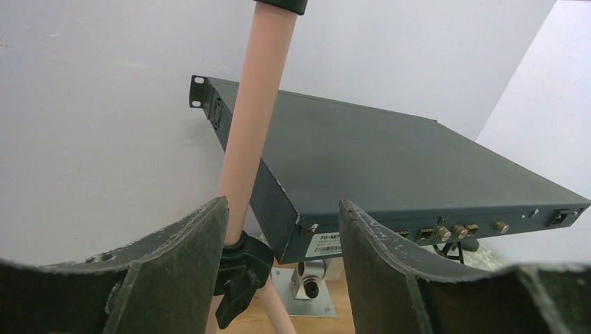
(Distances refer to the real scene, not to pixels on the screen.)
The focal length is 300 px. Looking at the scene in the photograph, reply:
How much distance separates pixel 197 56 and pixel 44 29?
0.559 feet

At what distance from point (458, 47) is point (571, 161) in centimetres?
43.5

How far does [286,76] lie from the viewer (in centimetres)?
51.2

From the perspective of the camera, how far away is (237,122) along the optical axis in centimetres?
15.6

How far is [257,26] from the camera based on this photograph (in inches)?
5.38

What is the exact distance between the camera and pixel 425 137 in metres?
0.44

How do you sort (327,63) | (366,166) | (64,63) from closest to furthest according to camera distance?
(366,166) → (64,63) → (327,63)

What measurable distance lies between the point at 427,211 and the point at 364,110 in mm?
289

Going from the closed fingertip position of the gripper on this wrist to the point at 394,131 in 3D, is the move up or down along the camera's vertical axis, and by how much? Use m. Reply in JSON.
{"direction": "up", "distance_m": 0.069}

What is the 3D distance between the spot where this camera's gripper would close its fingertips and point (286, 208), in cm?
3.8

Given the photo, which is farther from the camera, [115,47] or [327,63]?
[327,63]

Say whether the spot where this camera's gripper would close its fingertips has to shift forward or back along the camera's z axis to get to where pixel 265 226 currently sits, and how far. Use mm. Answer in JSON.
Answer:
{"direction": "forward", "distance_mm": 58}

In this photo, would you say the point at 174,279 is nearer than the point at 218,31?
Yes

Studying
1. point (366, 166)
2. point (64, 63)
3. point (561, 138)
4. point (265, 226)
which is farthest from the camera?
point (561, 138)

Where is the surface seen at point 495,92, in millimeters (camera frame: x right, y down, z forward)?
(592, -225, 879)

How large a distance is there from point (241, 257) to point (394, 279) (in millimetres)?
131

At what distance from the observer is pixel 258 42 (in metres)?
0.14

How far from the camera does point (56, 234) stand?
44.2 centimetres

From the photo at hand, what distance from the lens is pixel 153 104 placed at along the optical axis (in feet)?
1.40

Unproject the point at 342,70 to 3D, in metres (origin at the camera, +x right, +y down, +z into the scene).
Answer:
(0.090, -0.185, 0.565)

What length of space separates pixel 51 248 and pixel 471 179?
1.904 feet

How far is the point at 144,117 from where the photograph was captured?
16.93 inches

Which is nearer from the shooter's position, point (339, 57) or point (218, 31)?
point (218, 31)

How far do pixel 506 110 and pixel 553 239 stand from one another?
37.9cm

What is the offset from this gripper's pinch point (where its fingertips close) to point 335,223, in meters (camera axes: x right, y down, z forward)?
(0.032, 0.017, 0.041)

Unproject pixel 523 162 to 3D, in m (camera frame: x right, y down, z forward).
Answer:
(0.660, -0.019, 0.860)

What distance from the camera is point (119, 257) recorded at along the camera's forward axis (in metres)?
0.08
